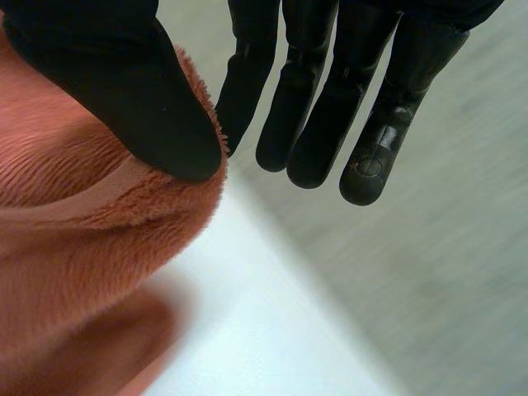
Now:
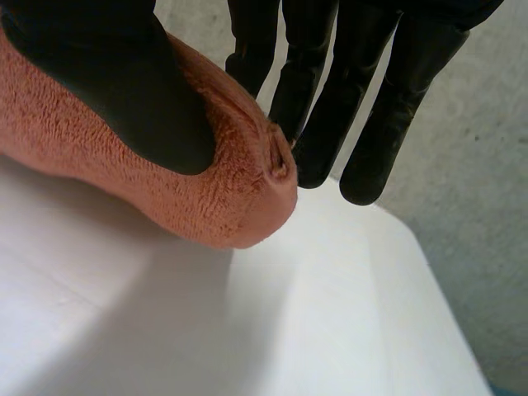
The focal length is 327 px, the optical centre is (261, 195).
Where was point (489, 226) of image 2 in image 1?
out of view
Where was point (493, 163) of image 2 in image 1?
out of view
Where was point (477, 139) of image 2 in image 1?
out of view
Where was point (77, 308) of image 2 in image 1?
out of view
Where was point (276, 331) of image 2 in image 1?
out of view
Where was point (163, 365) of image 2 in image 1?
out of view
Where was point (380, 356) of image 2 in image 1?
out of view
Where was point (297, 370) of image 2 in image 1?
out of view
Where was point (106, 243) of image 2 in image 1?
out of view
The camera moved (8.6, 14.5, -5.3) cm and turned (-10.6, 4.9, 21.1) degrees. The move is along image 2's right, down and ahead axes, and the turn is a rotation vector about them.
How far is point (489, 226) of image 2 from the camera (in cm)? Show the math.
Match in image 1: out of view, so can't triangulate
Depth ≈ 64.5 cm
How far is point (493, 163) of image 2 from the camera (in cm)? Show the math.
Match in image 1: out of view, so can't triangulate
Depth ≈ 60.7 cm
